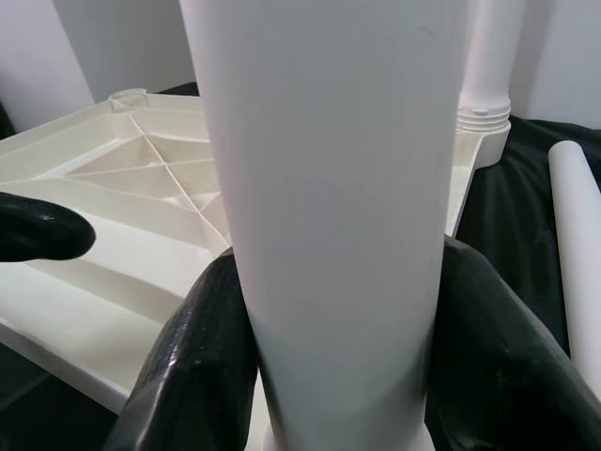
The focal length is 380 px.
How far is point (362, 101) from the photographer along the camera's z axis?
50 mm

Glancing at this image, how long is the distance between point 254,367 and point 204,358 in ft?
0.05

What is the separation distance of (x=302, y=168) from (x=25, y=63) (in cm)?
97.2

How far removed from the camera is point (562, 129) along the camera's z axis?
1.421ft

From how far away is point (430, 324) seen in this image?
0.211ft

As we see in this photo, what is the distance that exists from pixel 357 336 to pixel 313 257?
1.5cm

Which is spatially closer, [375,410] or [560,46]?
[375,410]

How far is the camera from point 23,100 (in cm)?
81.9

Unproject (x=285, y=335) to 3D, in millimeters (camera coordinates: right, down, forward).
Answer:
(-2, 19, 61)

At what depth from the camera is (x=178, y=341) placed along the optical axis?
5.7 centimetres

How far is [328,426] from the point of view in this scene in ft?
0.22

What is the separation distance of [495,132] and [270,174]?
382 mm

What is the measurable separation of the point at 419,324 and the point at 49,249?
12.2 cm

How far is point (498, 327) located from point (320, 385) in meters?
0.03

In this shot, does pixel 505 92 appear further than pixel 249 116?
Yes

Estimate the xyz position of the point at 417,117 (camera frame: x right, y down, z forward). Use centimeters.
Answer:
(1.6, -1.4, 5.2)

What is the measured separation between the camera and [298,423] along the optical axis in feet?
0.23

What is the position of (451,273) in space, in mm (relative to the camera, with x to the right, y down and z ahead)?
(25, 9, 64)

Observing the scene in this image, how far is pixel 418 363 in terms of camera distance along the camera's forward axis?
0.217 feet

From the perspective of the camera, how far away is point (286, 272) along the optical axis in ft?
0.18
